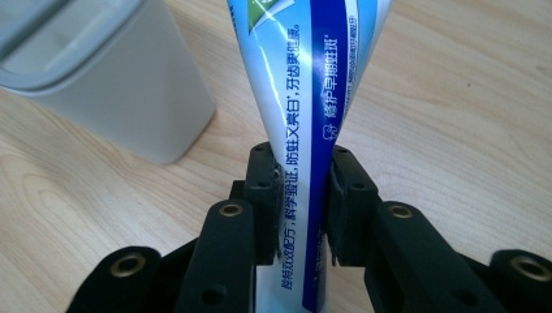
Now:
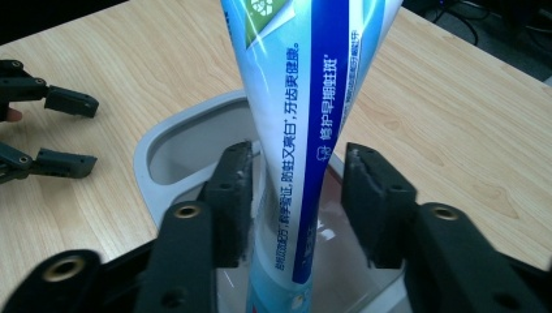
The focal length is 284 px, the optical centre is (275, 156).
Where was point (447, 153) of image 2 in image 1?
out of view
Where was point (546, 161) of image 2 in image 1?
out of view
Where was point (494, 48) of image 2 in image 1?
out of view
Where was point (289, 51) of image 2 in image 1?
moved
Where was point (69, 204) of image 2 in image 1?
out of view
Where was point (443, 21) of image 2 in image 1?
out of view
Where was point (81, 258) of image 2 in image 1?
on the gripper
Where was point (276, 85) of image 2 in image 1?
moved
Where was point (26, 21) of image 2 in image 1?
out of view
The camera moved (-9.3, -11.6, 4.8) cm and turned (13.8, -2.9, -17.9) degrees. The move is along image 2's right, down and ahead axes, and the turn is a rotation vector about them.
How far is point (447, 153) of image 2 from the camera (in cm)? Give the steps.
In image 1: out of view, so can't triangulate
Depth ≈ 26.0 cm
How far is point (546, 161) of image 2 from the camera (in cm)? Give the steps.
In image 1: out of view, so can't triangulate
Depth ≈ 25.7 cm
